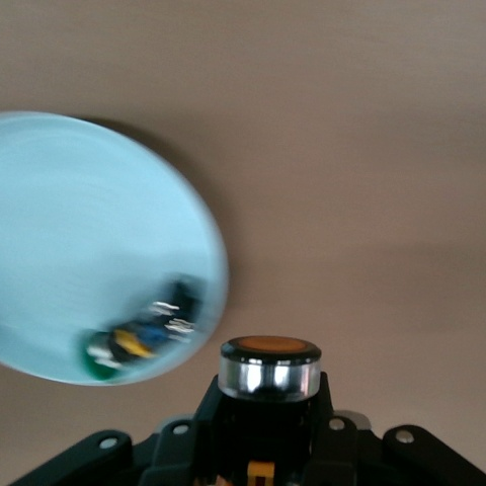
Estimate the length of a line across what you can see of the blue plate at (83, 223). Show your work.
True size ≈ 15.8 cm
Edges: (97, 126), (97, 384)
Apparent size = 384 − 126 = 258 px
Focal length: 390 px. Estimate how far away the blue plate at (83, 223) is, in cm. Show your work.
Distance = focal length × true size ÷ apparent size = 390 × 15.8 ÷ 258 = 23.9 cm
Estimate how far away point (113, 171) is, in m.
0.235
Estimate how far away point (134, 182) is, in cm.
23.8
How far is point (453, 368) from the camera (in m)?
0.314
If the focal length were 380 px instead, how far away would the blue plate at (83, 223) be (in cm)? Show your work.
Distance = focal length × true size ÷ apparent size = 380 × 15.8 ÷ 258 = 23.3 cm
